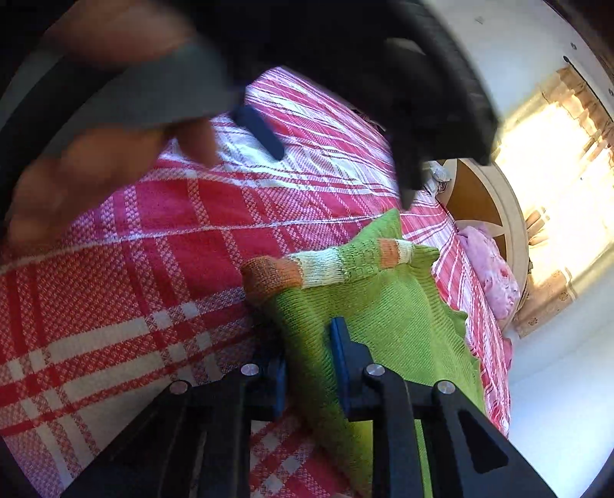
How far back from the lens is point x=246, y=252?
About 12.4 centimetres.

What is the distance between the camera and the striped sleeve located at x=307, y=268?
About 11.7 centimetres.

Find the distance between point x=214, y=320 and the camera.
About 9.5 centimetres.

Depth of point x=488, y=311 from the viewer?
About 80.4 centimetres.

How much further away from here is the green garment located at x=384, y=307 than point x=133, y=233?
About 7.3 centimetres.

